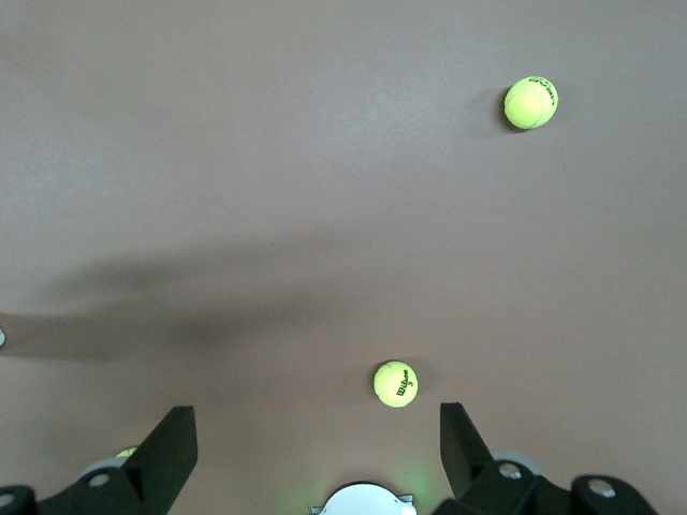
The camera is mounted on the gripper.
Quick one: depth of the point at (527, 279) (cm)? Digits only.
64.7
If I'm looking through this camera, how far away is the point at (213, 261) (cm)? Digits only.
64.1
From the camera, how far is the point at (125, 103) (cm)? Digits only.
58.9
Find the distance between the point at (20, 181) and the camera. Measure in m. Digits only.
0.613
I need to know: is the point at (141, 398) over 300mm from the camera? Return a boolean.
true
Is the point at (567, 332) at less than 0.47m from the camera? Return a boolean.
false
